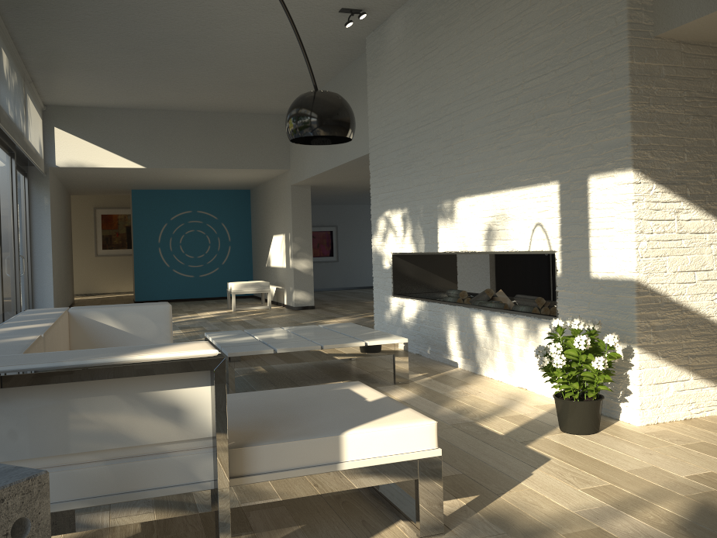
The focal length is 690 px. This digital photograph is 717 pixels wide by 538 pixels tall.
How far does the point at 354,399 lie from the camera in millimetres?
2560

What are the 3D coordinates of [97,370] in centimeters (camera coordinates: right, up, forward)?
(-68, -26, 179)

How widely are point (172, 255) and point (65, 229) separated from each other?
6.62 feet

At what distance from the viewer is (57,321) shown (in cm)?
310

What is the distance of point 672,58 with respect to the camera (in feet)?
11.4

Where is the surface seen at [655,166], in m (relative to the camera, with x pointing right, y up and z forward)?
(1.50, 0.52, 3.44)

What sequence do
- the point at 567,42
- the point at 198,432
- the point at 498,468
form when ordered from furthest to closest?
the point at 567,42 > the point at 498,468 > the point at 198,432

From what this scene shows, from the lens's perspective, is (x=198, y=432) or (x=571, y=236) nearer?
(x=198, y=432)

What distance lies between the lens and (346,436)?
2.12m

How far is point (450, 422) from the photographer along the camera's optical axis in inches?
143

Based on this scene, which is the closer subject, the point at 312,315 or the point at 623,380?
the point at 623,380

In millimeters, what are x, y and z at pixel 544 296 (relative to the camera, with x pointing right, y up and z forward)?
(2478, -366, 9132)

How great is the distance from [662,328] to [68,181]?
33.8ft

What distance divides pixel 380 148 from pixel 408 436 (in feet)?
15.5

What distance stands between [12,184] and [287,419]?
653cm

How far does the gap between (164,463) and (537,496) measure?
1.37 m

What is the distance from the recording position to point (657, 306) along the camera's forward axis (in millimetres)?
3458

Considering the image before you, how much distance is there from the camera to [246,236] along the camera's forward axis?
45.7 feet

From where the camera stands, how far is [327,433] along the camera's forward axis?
6.92 feet

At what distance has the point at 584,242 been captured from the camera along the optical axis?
12.3 feet

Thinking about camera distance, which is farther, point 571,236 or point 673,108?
point 571,236

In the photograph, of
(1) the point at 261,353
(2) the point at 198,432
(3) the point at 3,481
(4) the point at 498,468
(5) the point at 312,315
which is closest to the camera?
(3) the point at 3,481

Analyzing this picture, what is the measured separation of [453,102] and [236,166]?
5.86 meters
